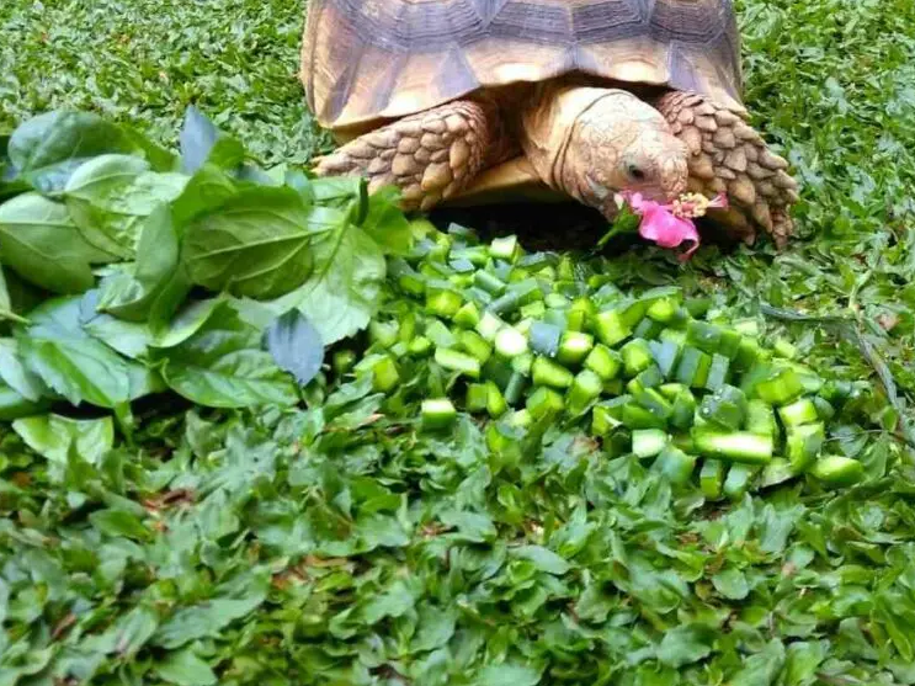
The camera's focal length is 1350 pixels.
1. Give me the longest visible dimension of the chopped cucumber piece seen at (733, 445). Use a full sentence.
Based on the photo, the length of the chopped cucumber piece seen at (733, 445) is estimated at 0.050m.
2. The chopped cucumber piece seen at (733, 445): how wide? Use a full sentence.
The real-world width of the chopped cucumber piece seen at (733, 445) is close to 0.019m.
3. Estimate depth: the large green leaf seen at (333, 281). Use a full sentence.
The camera's distance to the large green leaf seen at (333, 281) comes out to 0.909m.
